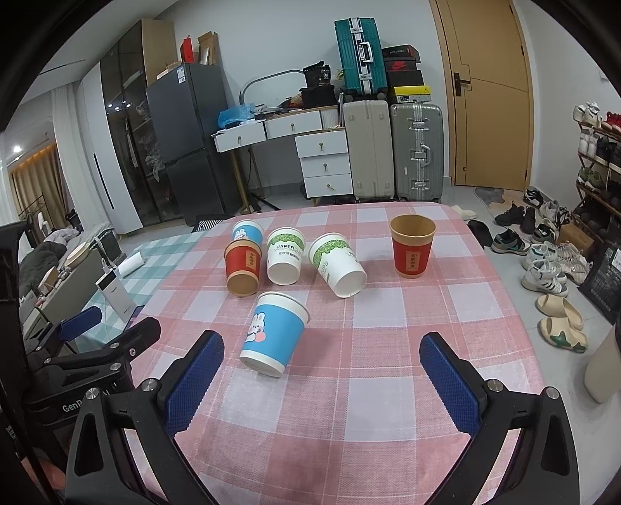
the point at x=481, y=256 vs the point at x=297, y=105 nearer camera: the point at x=481, y=256
distant one of the point at x=149, y=101, the point at x=314, y=440: the point at x=149, y=101
the point at x=169, y=108 distance to camera: 4 feet
